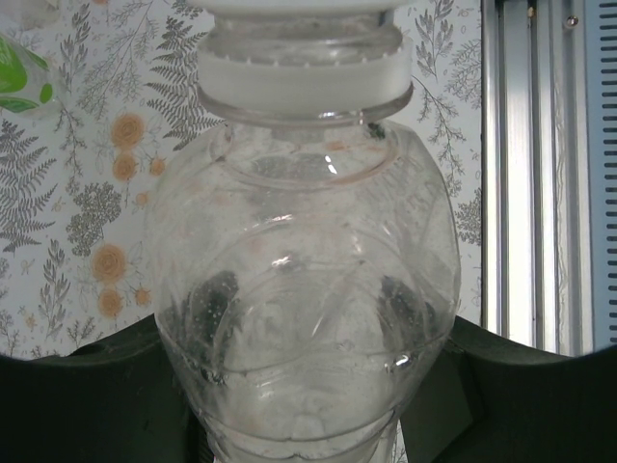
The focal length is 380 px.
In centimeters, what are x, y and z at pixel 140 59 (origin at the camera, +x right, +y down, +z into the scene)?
(-18.6, -19.5, 42.3)

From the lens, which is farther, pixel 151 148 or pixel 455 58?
pixel 151 148

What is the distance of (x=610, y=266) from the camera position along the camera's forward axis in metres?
0.332

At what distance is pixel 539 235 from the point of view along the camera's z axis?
1.128 feet

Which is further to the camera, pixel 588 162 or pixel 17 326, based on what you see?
pixel 17 326

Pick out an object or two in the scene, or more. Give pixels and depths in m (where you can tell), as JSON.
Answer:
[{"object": "green bottle", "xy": [19, 82], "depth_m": 0.372}, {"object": "clear bottle", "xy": [303, 290]}]

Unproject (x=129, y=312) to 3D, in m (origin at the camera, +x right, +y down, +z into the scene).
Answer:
(-0.184, 0.084, 0.395)

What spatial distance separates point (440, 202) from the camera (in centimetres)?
35.7

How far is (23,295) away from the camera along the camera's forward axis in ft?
1.368

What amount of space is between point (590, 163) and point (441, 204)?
13.9cm

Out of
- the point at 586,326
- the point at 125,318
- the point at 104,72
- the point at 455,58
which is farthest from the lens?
the point at 104,72

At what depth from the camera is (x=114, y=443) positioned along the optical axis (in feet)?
0.198

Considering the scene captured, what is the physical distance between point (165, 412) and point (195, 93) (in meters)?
0.389

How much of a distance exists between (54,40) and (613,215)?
2.042ft

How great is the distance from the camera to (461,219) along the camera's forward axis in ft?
1.164

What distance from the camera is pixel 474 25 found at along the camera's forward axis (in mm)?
370

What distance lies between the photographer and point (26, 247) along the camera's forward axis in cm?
42.2

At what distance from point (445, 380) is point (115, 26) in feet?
1.674
